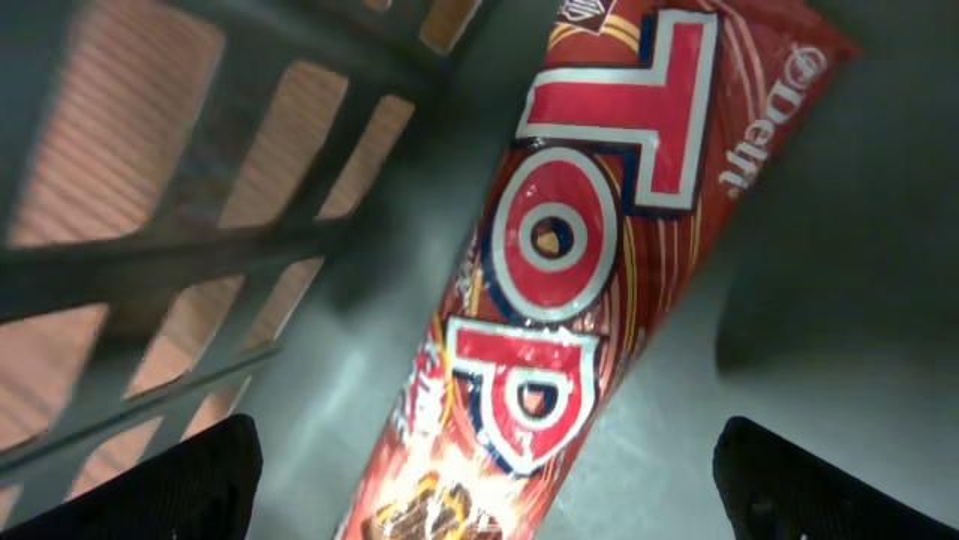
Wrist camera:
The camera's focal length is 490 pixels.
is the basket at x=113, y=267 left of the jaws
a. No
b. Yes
b. Yes
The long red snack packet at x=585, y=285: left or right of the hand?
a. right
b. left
a. right
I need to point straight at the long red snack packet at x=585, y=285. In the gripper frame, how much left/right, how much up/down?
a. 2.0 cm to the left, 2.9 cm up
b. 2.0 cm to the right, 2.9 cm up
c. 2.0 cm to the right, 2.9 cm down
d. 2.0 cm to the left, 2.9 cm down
b. 2.0 cm to the right, 2.9 cm up
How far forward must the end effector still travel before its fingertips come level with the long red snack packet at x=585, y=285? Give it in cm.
1.0 cm.
